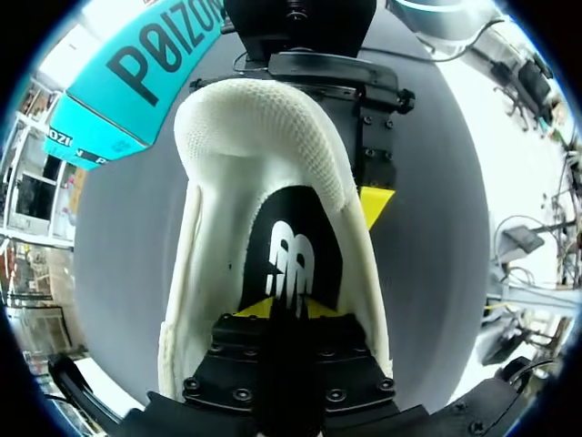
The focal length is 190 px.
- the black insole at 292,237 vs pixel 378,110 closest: pixel 378,110
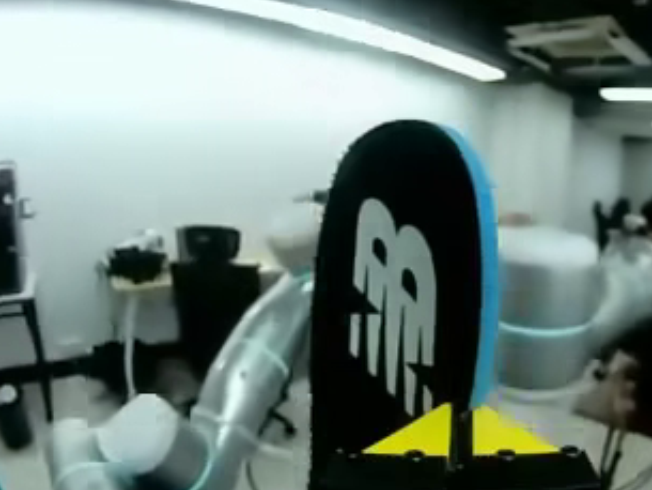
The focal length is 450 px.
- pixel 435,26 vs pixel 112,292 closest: pixel 112,292
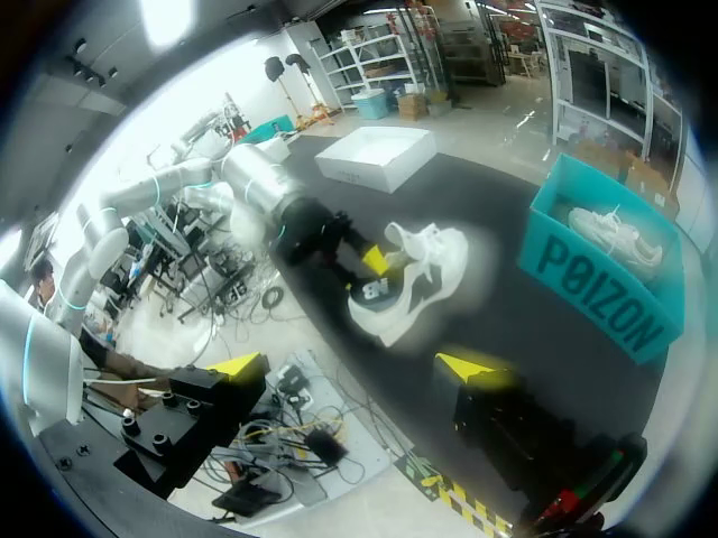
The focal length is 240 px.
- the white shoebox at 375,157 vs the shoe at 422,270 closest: shoe
